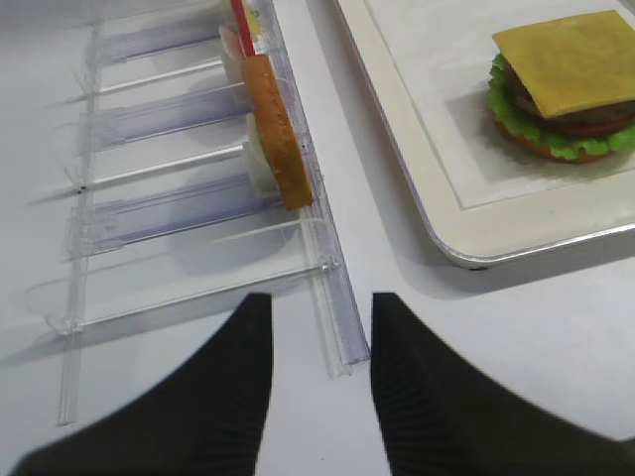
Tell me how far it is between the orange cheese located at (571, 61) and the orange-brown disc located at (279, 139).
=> 202 mm
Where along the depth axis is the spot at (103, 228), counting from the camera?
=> 353 mm
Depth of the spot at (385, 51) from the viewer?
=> 417 mm
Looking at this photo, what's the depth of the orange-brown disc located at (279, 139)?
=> 265 mm
